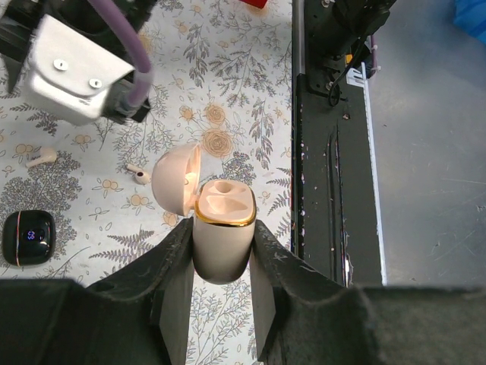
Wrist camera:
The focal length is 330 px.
(1) If I'm looking through this camera, how far away is the charging case at 221,203?
Solution: 0.115 metres
(2) If I'm looking through this camera, how far away is the case lid?
Solution: 0.112 metres
(3) If I'm looking through this camera, how far away is the small black case at 29,226?
Solution: 0.309 metres
